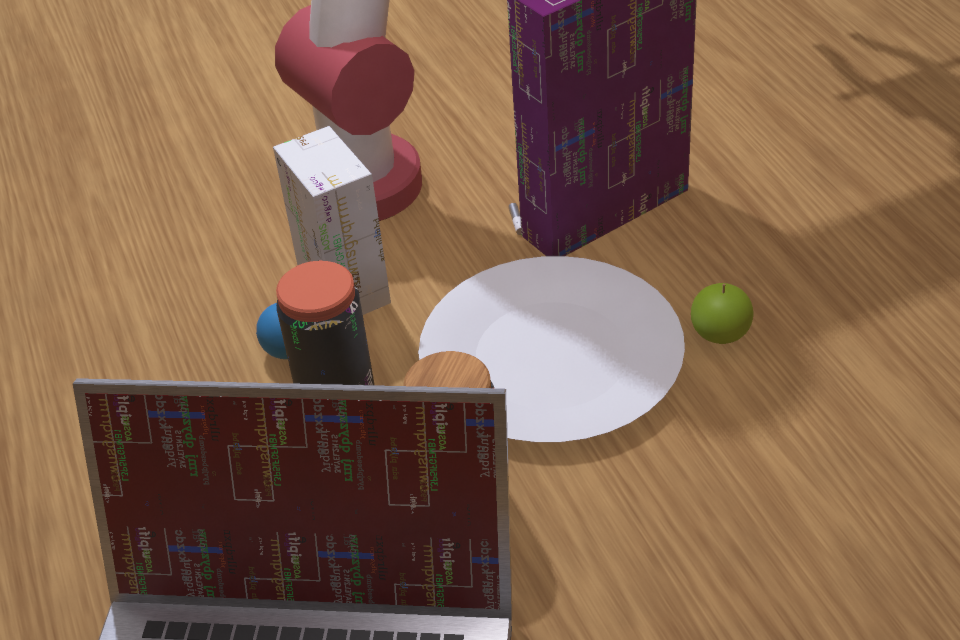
What's the range from the camera to the battery at (515, 217)?
A: 2.26 metres B: 1.50 metres
B

What's the range from the camera to the box at (333, 211)?
A: 0.18 metres B: 1.32 metres C: 0.34 metres D: 0.67 metres
B

What's the range from the camera to the jar at (323, 325)?
A: 0.81 metres B: 1.21 metres C: 0.54 metres
B

What's the range from the camera to the plate at (563, 343)?
A: 1.36 metres B: 0.77 metres C: 2.42 metres D: 4.29 metres
A

What's the range from the camera to the surface at (913, 129)?
A: 1.58 metres B: 2.64 metres
A

